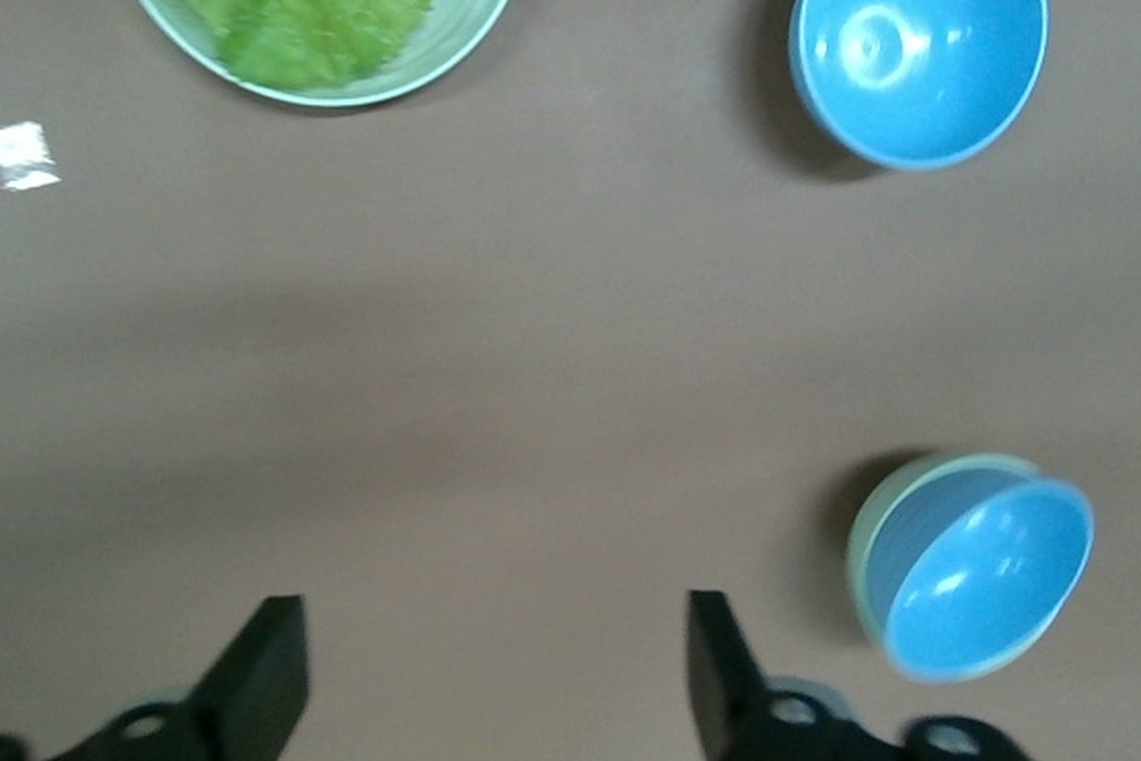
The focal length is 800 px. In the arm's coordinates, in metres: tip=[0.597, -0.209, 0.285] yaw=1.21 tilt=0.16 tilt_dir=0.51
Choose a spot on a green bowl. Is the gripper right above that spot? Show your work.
Green bowl: pixel (882, 519)
Where the gripper would land: (467, 335)
Offset right in the picture: about 0.230 m
Offset up in the picture: about -0.108 m
Picture right, in the arm's axes = (cos(yaw), sin(yaw)) = (cos(1.21), sin(1.21)) = (0.353, 0.936)
Picture up, in the arm's axes = (-sin(yaw), cos(yaw)) = (-0.936, 0.353)
Move = offset right * picture right + offset up * picture up = 0.230 * (0.353, 0.936) + (-0.108) * (-0.936, 0.353) = (0.182, 0.177) m
Target = tip + move = (0.597, -0.209) + (0.182, 0.177) = (0.779, -0.032) m
Distance to move = sqrt(0.182^2 + 0.177^2) = 0.254 m
Lined up (within 0.02 m)? 0.254 >= 0.02, so no
